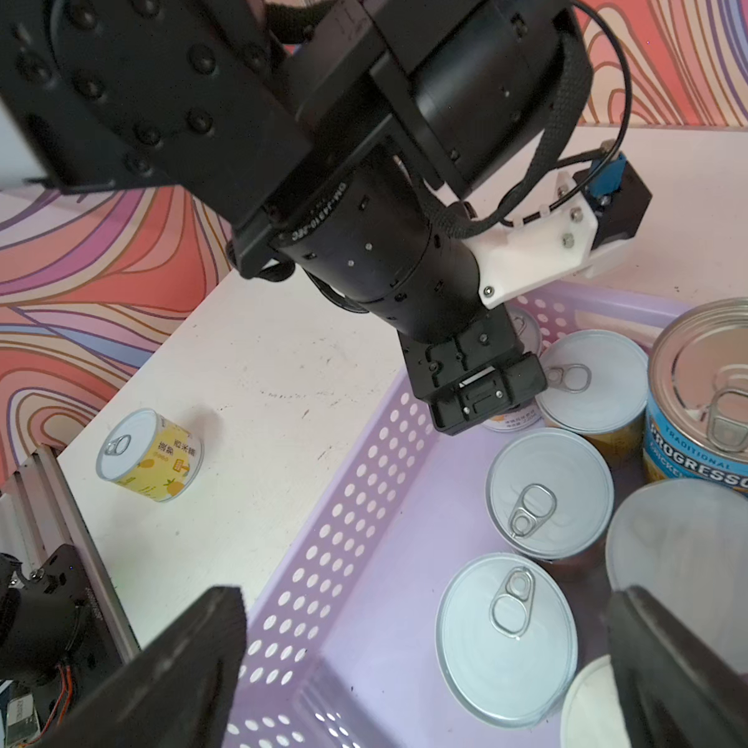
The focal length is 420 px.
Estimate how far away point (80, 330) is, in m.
0.586
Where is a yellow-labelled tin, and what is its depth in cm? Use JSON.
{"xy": [148, 458], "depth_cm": 41.1}
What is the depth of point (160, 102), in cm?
11.5
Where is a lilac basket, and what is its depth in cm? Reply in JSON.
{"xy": [339, 684], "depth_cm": 29.7}
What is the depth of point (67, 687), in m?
0.351
